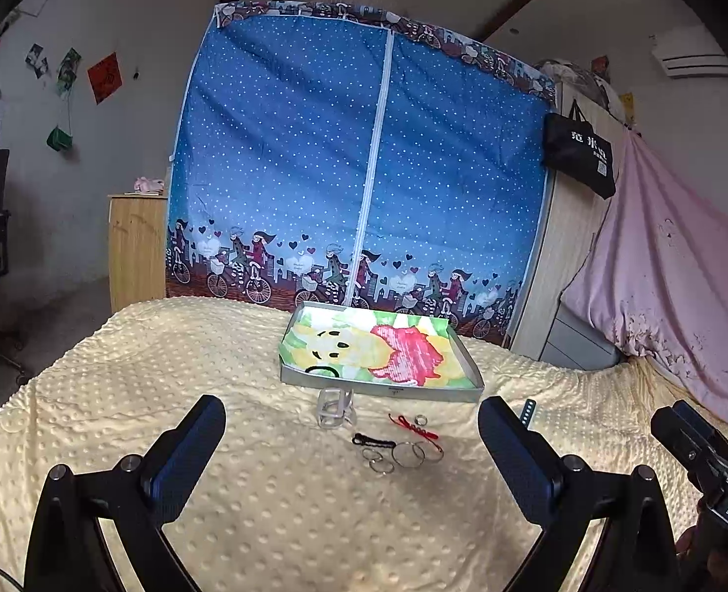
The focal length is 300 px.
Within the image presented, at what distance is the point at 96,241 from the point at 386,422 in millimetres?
2539

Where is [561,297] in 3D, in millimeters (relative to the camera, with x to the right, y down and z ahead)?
(979, -6, 1278)

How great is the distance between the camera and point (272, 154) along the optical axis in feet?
3.23

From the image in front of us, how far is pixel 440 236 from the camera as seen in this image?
3.608 feet

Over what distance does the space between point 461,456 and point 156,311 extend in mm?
628

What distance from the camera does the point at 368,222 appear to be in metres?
1.07

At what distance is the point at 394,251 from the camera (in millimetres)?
1099

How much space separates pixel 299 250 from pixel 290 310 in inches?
9.14

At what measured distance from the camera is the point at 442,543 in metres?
0.23

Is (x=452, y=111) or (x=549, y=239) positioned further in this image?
(x=549, y=239)

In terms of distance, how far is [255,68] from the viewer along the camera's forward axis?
2.899 ft

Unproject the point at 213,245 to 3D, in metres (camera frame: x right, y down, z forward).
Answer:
(-0.569, -0.199, 1.045)

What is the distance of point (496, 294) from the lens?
1180mm

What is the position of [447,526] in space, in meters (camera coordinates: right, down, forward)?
(0.095, 0.251, 0.255)

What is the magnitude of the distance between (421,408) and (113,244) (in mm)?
1600

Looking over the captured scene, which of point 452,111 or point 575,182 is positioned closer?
point 452,111

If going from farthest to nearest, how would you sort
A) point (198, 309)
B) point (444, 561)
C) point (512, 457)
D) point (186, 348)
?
point (198, 309) → point (186, 348) → point (444, 561) → point (512, 457)

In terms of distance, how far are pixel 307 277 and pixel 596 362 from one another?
1270 millimetres

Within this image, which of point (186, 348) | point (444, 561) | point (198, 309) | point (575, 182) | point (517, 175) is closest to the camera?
point (444, 561)

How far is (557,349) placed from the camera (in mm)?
1277

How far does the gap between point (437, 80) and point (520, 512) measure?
131.8cm

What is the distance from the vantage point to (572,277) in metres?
1.28
